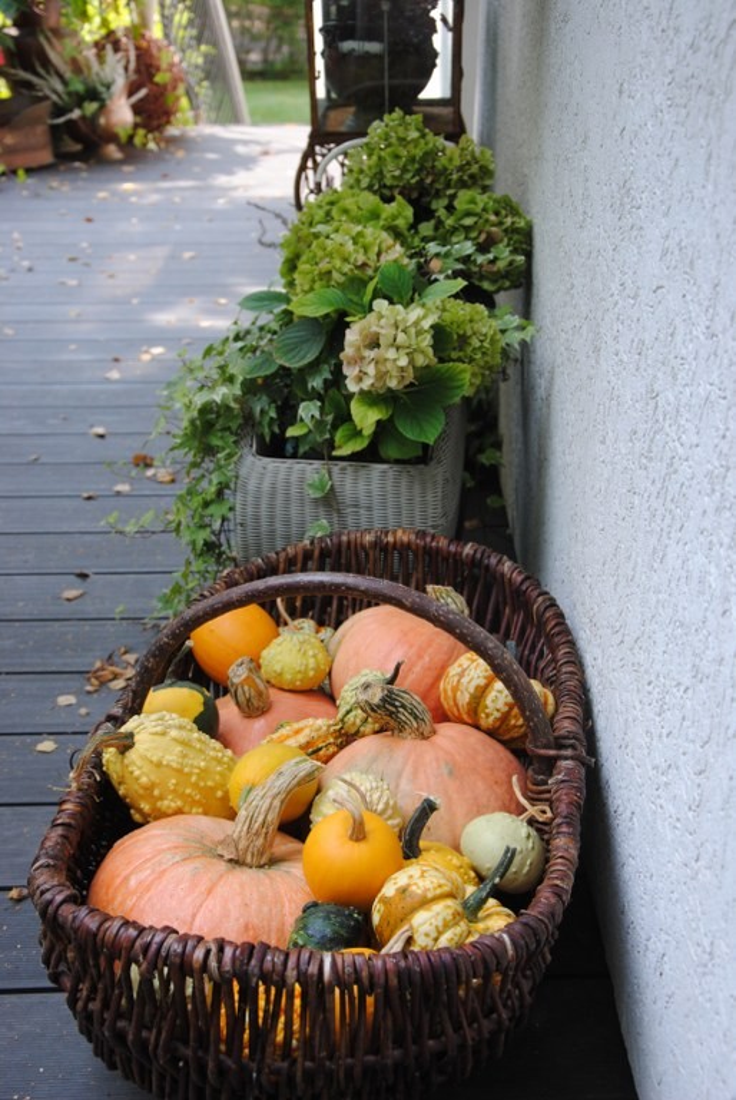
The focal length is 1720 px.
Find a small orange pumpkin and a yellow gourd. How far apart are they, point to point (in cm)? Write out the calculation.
Small orange pumpkin: pixel (350, 852), depth ≈ 140.3 cm
Yellow gourd: pixel (436, 908), depth ≈ 135.8 cm
Difference in the image plane ≈ 7.7 cm
Depth difference = 140.3 - 135.8 = 4.5 cm
Straight-line distance = √(difference in the image plane² + depth difference²) = √(7.7² + 4.5²) = 8.9 cm
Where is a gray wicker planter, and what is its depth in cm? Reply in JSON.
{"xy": [350, 494], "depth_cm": 195.5}
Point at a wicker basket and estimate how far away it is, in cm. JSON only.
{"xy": [390, 994], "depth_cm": 128.2}
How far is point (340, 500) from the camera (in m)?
1.959
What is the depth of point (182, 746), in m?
1.561
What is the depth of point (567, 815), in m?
1.451
